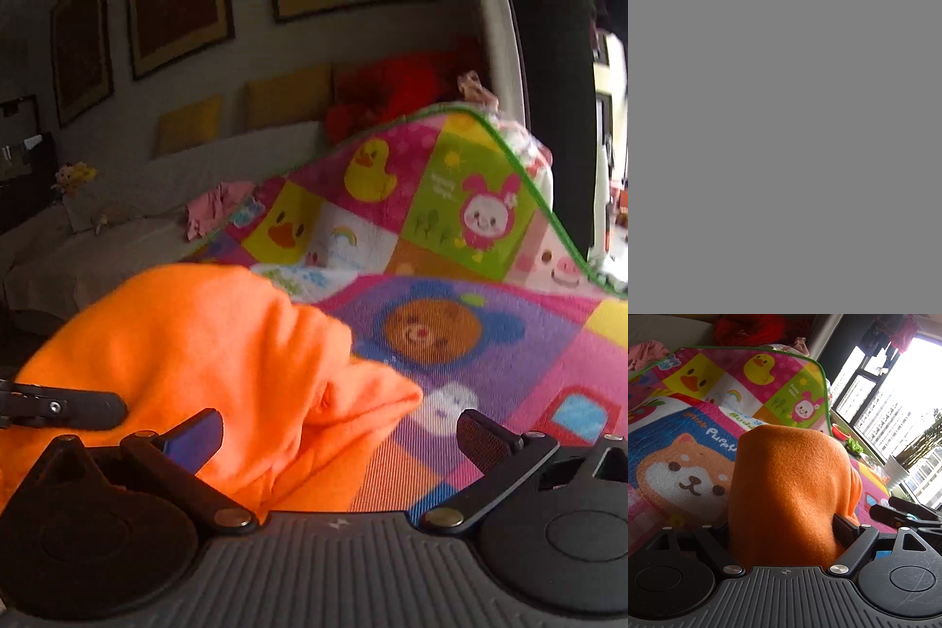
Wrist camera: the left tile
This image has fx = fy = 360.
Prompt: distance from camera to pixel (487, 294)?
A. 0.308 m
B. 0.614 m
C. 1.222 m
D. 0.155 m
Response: A

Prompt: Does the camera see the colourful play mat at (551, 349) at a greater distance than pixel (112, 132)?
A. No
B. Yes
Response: A

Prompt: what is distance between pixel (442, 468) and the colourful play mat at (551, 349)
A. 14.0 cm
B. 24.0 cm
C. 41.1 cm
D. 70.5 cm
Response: A

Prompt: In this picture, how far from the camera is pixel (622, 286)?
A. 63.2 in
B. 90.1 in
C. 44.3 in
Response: C

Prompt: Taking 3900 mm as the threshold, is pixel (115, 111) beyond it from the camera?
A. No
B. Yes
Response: A

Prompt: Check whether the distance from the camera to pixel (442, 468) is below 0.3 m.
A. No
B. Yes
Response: B

